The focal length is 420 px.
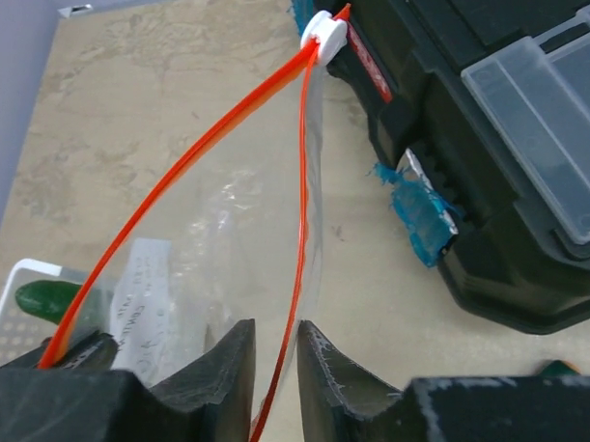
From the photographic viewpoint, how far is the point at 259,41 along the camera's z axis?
0.528 meters

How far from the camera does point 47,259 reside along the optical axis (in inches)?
20.70

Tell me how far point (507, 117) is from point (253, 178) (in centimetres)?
30.9

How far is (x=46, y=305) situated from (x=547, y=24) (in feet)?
1.333

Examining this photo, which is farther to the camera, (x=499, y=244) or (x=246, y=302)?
(x=246, y=302)

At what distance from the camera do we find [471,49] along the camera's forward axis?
0.223m

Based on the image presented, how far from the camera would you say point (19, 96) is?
0.609 meters

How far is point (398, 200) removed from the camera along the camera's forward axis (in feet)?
1.080

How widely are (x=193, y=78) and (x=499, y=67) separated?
1.364 feet

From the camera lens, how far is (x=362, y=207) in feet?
1.413

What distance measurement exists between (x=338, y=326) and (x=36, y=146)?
0.501 metres

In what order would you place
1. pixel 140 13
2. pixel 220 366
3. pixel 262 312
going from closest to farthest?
pixel 220 366
pixel 262 312
pixel 140 13

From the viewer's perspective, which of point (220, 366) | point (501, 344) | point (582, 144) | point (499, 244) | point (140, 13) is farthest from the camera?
point (140, 13)

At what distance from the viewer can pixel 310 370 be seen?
100 mm

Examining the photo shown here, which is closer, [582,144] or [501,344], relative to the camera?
[582,144]

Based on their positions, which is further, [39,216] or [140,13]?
[140,13]

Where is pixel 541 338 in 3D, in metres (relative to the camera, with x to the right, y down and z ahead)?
(0.207, 0.099, 0.357)

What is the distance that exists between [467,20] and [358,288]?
0.832 feet

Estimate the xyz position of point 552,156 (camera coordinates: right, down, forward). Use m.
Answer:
(0.118, -0.029, 0.196)

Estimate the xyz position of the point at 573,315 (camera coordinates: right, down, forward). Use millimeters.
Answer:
(164, 56, 250)

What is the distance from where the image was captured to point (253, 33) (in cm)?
53.4

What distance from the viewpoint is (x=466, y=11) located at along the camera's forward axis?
0.745 ft

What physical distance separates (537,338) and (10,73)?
736 mm
